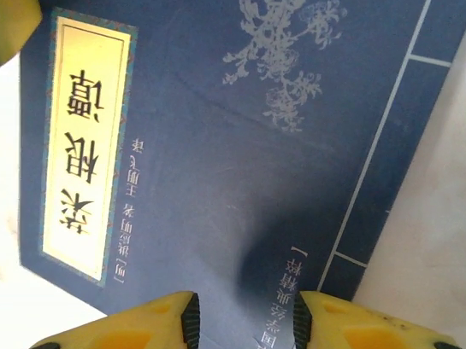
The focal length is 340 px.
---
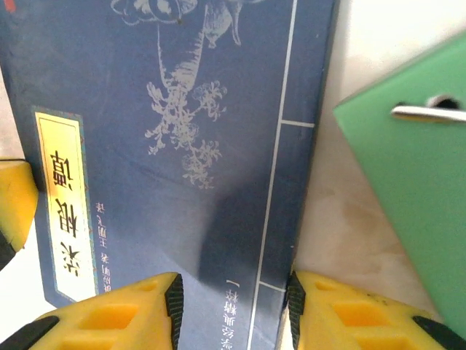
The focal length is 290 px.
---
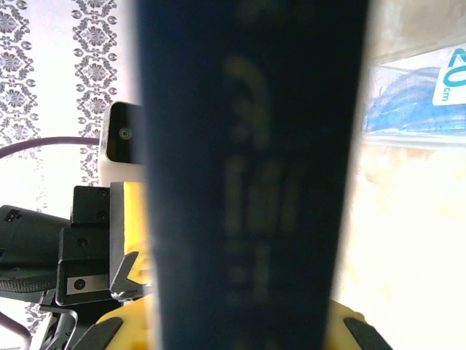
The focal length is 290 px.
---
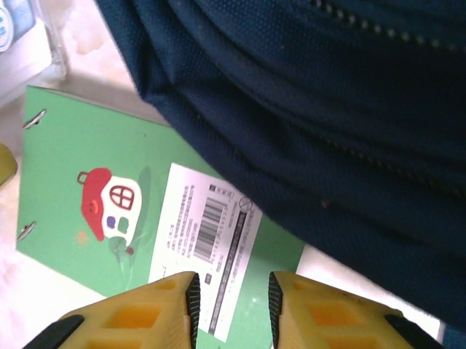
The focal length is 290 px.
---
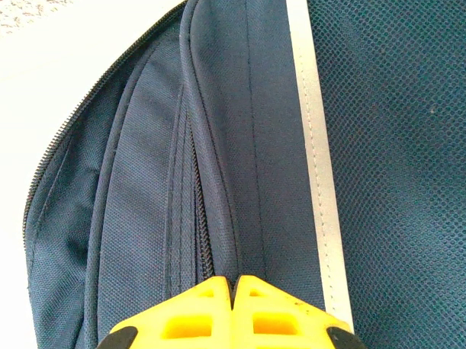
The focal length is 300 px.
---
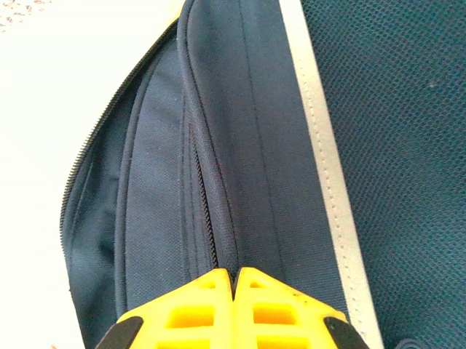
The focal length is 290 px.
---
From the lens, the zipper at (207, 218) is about eleven centimetres away.
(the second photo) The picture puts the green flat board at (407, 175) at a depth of six centimetres.
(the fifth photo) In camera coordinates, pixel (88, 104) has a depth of fifteen centimetres.
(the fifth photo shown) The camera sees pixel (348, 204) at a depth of twelve centimetres.
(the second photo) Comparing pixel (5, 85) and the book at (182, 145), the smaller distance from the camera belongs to the book at (182, 145).
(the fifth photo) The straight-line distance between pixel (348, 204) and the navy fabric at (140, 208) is nine centimetres.
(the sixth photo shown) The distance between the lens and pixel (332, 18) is twelve centimetres.
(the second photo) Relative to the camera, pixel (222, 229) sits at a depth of ten centimetres.
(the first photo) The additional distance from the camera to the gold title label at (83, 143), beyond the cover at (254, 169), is three centimetres.
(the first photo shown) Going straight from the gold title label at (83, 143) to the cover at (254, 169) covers seven centimetres.
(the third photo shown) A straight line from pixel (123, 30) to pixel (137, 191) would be forty-eight centimetres long.
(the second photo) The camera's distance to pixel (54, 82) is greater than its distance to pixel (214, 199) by two centimetres.
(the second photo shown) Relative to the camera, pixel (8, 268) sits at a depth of nineteen centimetres.
